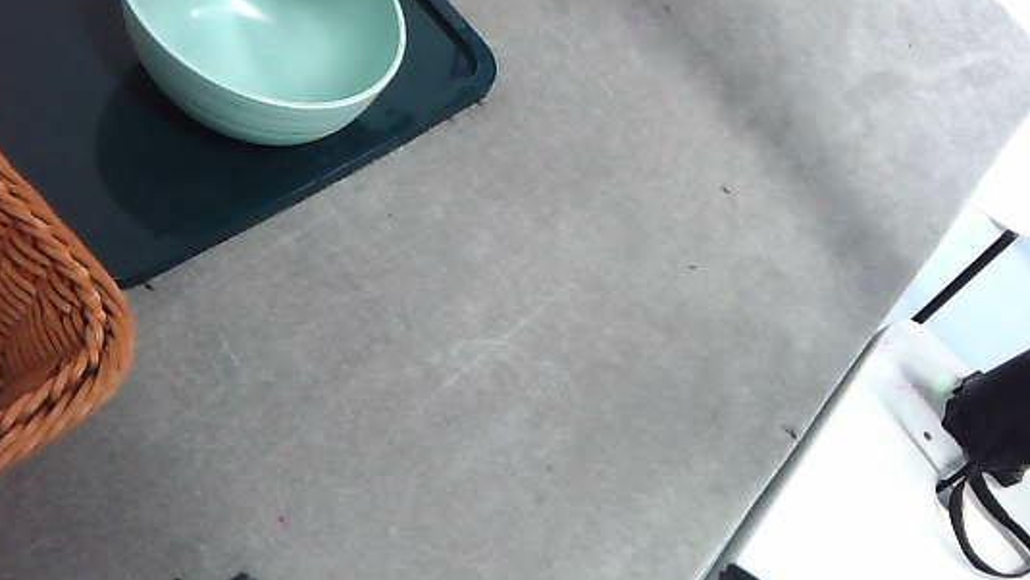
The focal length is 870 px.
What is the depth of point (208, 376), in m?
0.353
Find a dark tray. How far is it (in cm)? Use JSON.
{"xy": [18, 27], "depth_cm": 38.1}
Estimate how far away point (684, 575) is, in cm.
40.9
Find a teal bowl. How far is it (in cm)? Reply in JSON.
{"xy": [274, 45], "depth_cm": 43.2}
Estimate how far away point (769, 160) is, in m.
0.576
